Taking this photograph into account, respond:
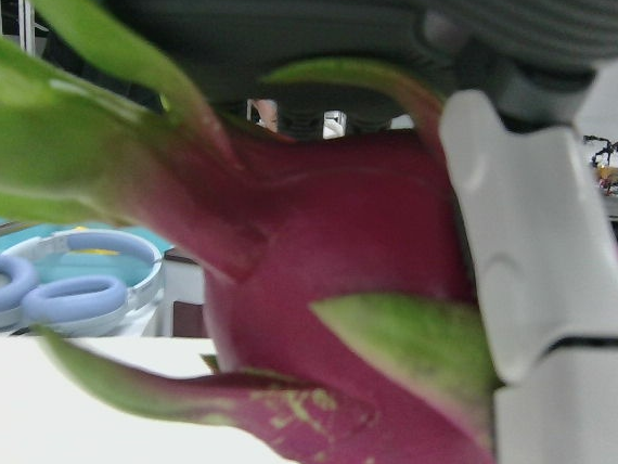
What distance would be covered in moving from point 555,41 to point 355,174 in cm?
4.1

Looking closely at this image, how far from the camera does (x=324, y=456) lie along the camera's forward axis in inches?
4.25

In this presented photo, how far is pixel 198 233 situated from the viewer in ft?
0.323

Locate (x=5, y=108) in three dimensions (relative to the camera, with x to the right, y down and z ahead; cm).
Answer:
(-5.3, -2.1, 8.7)

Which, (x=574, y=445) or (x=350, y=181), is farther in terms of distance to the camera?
(x=350, y=181)

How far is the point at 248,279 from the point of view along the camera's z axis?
0.334 feet

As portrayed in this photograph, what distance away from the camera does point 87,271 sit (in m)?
0.641

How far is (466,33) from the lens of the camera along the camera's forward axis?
74 millimetres

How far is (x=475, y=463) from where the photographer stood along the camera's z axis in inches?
4.04

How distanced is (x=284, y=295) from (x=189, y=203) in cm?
2.6

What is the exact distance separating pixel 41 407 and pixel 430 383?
1.127 ft

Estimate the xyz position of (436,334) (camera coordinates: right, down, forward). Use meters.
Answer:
(0.022, 0.018, 0.087)

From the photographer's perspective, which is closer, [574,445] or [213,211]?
[574,445]

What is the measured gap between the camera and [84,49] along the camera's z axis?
86 mm

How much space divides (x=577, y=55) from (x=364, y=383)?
6.8cm

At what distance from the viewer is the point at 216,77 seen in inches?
3.87

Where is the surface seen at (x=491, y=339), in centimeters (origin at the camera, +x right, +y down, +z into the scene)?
(2.7, 1.6, 7.4)

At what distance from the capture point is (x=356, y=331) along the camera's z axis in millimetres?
91

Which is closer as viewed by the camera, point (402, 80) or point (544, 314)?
point (544, 314)

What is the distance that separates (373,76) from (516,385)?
0.057m
